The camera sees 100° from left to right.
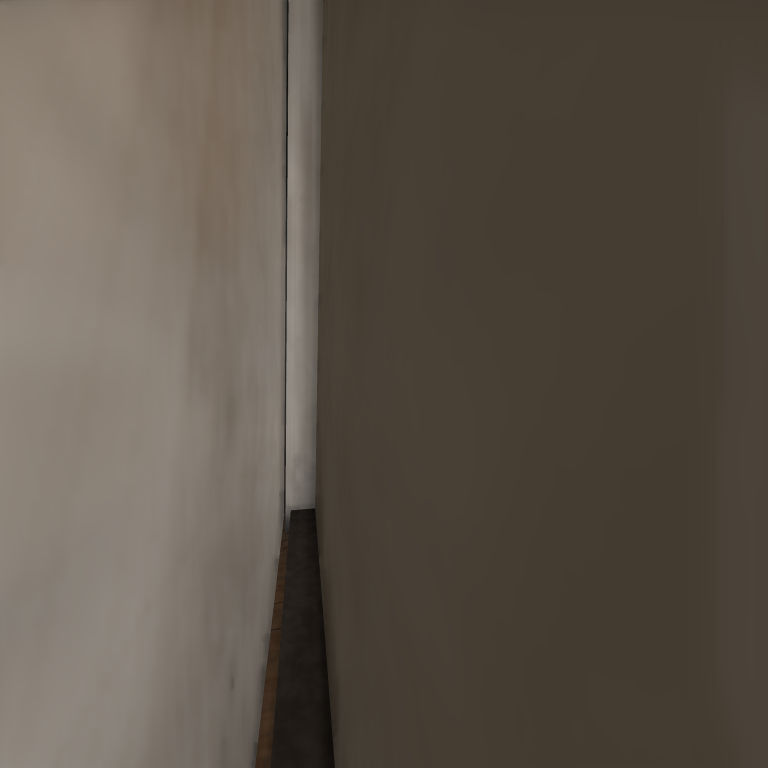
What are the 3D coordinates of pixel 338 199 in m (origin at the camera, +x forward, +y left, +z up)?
(0.830, 0.119, 0.481)

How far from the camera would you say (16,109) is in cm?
13.1

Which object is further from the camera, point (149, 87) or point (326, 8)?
point (326, 8)

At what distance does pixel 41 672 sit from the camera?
0.147m

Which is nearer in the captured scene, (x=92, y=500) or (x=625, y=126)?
(x=625, y=126)

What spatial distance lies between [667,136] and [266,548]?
1.288 meters

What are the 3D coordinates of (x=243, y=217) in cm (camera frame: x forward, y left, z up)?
(61.9, 27.3, 32.3)

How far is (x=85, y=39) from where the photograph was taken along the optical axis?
171 millimetres

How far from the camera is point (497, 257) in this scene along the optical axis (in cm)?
14.5

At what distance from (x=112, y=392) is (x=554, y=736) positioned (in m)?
0.271

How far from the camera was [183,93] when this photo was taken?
1.013ft

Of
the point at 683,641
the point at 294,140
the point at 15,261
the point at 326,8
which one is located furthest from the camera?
the point at 294,140

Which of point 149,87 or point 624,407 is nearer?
point 624,407

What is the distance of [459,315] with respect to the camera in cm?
17.9

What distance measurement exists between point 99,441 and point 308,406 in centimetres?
179.2

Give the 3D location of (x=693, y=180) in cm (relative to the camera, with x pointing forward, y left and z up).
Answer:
(7.2, -7.0, 4.6)

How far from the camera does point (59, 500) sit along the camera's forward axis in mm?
156

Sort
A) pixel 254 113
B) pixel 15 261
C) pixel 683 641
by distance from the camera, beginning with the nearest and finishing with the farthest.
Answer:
pixel 683 641 → pixel 15 261 → pixel 254 113

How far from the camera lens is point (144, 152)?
0.771 ft

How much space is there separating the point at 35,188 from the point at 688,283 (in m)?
0.241

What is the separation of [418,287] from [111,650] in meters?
0.316

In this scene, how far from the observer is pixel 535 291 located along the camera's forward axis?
4.75 inches

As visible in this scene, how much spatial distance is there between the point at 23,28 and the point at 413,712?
1.479 ft
